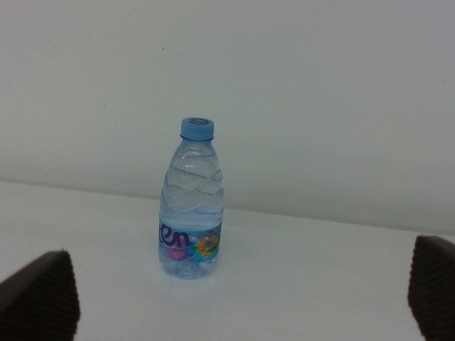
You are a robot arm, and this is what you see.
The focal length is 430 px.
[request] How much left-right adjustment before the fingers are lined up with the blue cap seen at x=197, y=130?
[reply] left by 1.3 in
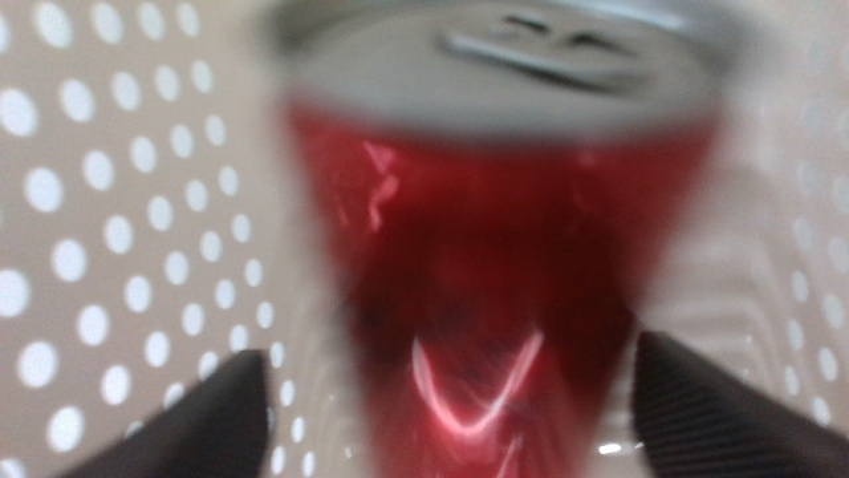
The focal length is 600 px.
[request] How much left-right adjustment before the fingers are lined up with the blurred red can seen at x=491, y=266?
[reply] right by 0.8 in
